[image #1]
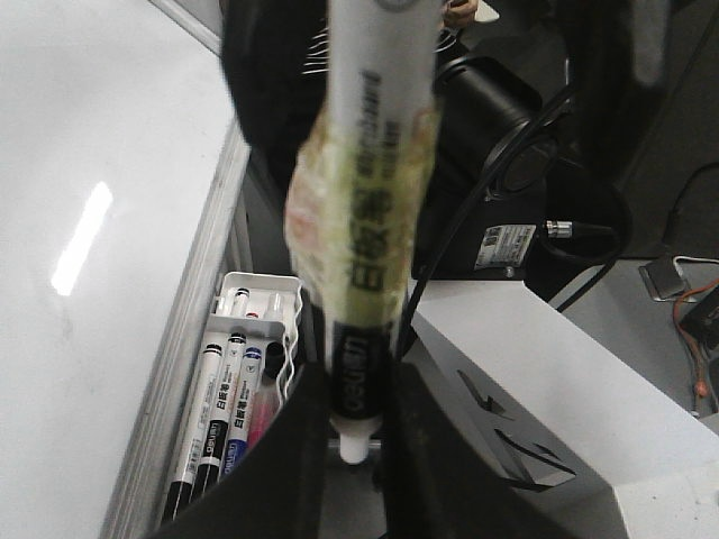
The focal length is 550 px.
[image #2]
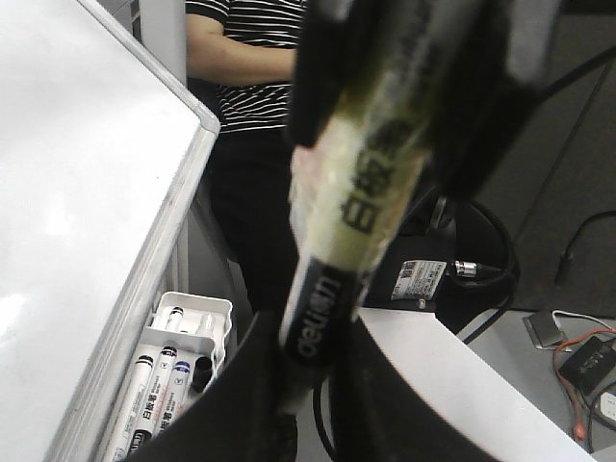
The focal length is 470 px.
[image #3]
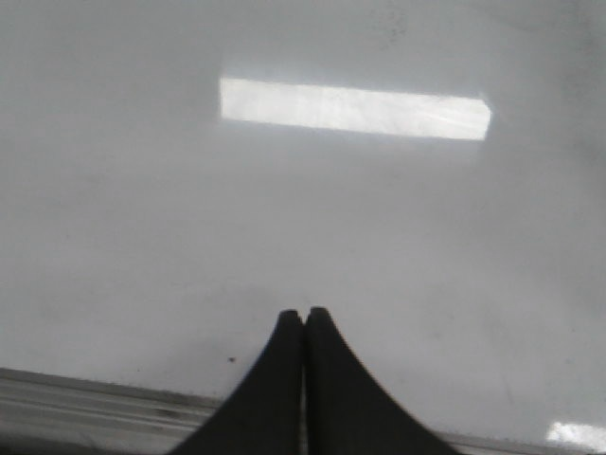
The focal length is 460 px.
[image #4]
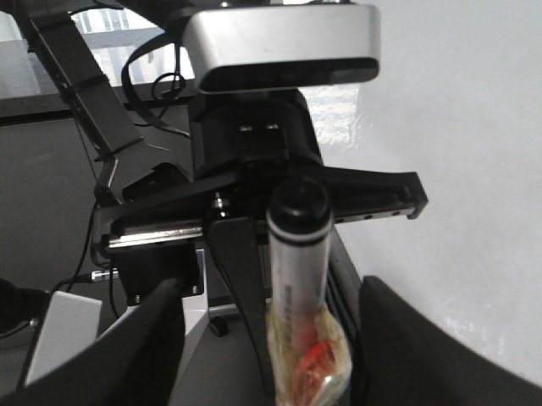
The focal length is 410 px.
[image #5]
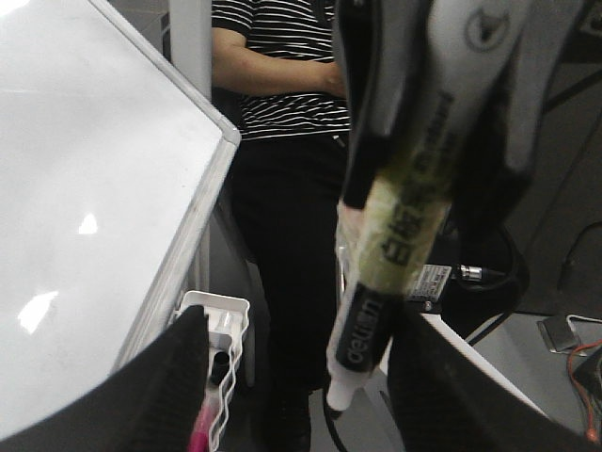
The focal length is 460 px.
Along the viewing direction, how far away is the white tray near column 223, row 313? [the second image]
0.579 metres from the camera.

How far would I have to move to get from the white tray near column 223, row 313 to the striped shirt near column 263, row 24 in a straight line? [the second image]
Just about 0.660 metres.

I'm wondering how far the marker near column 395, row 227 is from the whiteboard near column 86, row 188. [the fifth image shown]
About 0.266 metres.

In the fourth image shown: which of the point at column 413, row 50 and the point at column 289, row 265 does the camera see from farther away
The point at column 413, row 50.

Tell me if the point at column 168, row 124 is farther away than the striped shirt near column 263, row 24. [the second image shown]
no

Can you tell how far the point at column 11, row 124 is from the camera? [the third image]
Roughly 0.175 metres.

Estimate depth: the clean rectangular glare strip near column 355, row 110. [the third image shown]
It's 0.184 metres away.

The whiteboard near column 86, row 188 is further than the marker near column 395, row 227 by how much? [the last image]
My estimate is 0.213 metres.

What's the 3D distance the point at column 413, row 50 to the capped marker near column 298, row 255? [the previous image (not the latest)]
My estimate is 0.456 metres.

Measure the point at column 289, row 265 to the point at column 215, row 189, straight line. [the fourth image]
0.062 metres

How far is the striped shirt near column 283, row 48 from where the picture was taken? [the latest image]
That's 1.041 metres.

